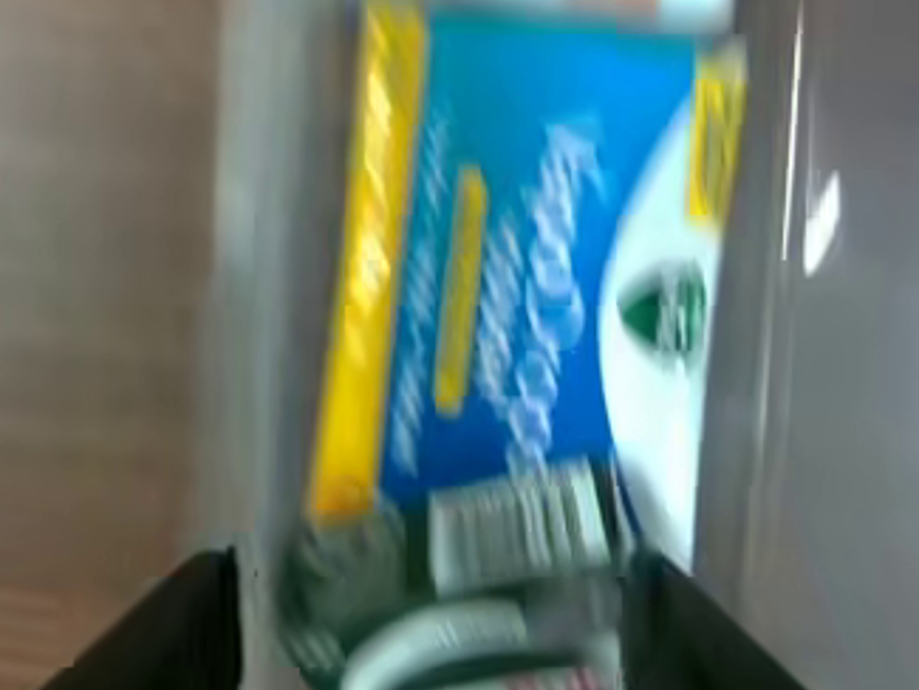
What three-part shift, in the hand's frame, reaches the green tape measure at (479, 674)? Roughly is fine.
Right 1cm, down 6cm and forward 4cm.
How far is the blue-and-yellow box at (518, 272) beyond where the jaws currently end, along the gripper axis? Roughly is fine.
Approx. 9cm.
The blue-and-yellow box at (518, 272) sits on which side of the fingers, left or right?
Right.
